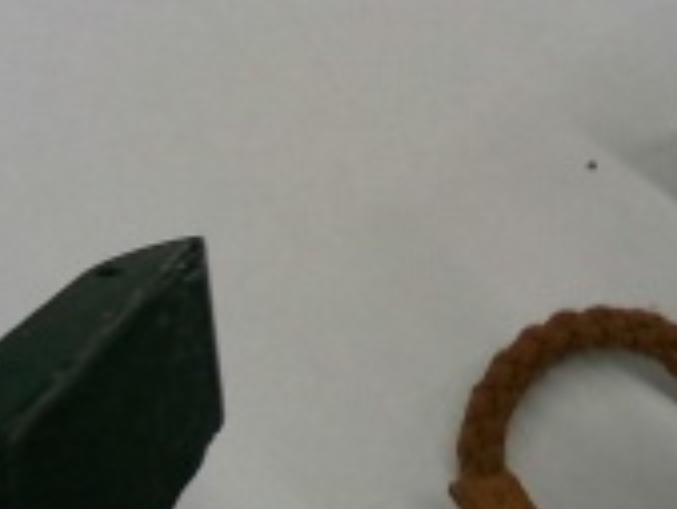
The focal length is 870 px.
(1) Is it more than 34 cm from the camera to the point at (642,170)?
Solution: no
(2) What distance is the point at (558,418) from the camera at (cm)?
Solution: 14.7 cm
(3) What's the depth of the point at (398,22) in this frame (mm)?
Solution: 208 mm
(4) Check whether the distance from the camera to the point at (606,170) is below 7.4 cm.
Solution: no
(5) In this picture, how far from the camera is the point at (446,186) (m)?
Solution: 0.179 m
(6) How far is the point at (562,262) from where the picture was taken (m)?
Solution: 0.163 m
